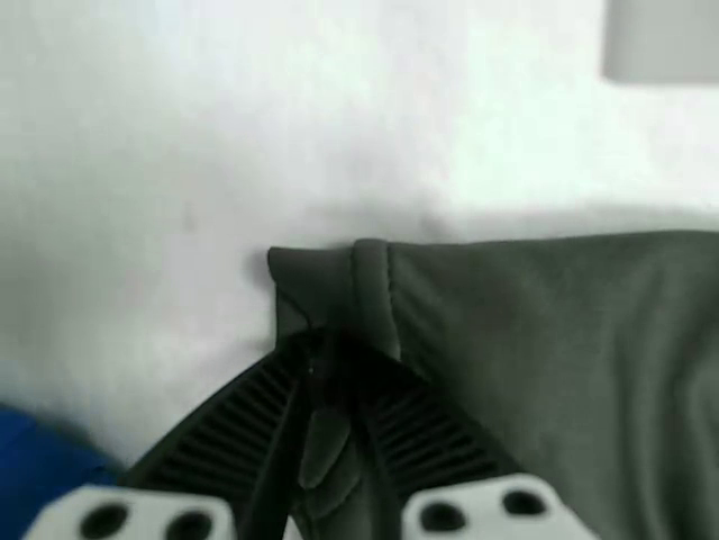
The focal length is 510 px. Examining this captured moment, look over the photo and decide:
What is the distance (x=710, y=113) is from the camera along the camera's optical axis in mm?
126

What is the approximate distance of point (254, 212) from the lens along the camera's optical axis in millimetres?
132

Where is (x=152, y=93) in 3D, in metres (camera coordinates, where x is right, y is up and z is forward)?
(-0.049, 0.041, 0.121)

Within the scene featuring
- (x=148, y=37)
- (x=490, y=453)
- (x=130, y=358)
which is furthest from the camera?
(x=130, y=358)

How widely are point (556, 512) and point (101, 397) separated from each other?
0.13 metres

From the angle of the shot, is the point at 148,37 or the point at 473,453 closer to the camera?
the point at 473,453

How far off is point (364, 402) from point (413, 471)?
2.1cm

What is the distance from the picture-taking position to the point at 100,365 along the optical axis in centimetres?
14.6

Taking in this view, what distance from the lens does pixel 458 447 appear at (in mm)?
91

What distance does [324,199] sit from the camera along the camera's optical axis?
0.431 feet

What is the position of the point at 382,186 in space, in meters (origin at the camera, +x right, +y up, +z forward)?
(0.006, 0.021, 0.131)

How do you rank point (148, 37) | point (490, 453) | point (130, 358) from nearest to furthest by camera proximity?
point (490, 453) < point (148, 37) < point (130, 358)

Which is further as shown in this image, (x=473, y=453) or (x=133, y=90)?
(x=133, y=90)

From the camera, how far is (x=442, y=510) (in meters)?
0.08

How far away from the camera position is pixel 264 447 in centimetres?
9.2

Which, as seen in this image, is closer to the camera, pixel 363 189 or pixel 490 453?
pixel 490 453

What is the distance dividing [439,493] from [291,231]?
7.8 centimetres

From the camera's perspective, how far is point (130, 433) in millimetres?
155

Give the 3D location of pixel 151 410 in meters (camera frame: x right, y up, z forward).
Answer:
(-0.062, -0.042, 0.152)

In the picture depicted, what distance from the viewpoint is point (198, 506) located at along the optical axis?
0.07 meters

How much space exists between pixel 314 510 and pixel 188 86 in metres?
0.11
